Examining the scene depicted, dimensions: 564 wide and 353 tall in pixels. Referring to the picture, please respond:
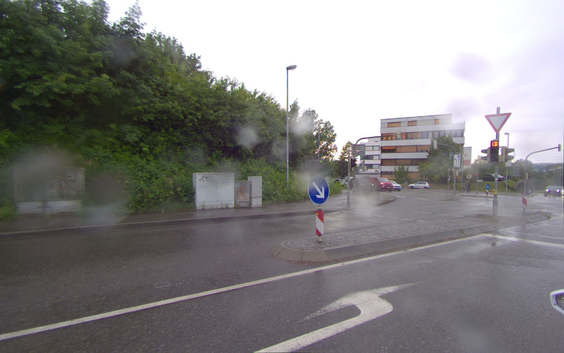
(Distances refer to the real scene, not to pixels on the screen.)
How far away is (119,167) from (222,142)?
23.8ft

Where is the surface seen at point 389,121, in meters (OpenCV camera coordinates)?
(27.31, -14.28, 74.85)

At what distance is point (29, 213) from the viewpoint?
31.9 feet

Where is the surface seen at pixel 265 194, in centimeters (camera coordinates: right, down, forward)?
(-103, 79, 1569)

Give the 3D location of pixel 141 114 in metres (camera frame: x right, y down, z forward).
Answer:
(-6.63, -2.87, 13.44)

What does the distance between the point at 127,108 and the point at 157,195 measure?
4348 millimetres

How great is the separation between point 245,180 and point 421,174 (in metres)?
57.8

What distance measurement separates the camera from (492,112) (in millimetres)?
11325

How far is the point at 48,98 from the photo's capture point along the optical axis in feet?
39.2

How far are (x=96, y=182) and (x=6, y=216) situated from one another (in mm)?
2616

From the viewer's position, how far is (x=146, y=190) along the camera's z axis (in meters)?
11.5

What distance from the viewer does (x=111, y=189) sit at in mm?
10966

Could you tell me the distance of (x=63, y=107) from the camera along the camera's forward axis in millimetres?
11899

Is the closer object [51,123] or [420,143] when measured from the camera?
[51,123]

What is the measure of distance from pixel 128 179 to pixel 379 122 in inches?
2868

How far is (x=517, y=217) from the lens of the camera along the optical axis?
11.3 meters

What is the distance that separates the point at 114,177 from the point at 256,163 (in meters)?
9.48

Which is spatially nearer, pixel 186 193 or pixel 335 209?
pixel 335 209

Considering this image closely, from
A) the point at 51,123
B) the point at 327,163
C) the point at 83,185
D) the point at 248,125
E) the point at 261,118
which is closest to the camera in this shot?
the point at 327,163

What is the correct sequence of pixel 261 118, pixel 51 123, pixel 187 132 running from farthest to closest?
pixel 261 118, pixel 187 132, pixel 51 123

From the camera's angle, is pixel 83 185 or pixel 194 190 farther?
pixel 194 190

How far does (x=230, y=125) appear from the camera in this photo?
55.9 ft

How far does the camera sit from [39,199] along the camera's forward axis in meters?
9.82
